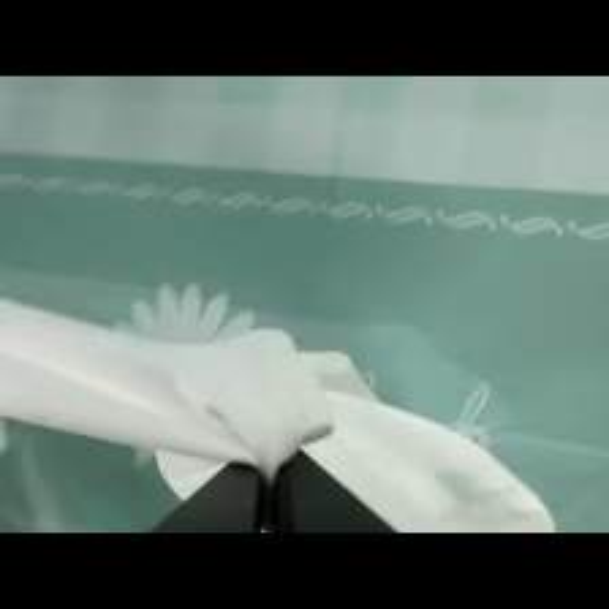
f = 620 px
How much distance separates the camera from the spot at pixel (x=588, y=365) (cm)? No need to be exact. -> It's roughly 35 centimetres from the lens.
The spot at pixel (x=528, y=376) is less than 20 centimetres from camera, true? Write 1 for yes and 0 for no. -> 0
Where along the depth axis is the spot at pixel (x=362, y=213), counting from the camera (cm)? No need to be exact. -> Close to 39 centimetres.
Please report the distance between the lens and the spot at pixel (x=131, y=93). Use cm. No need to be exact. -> The spot at pixel (x=131, y=93) sits about 43 centimetres away.
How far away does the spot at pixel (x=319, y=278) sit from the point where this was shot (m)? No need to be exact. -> Around 0.40 metres.
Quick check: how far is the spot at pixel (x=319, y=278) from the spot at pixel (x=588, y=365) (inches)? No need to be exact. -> The distance is about 6 inches.
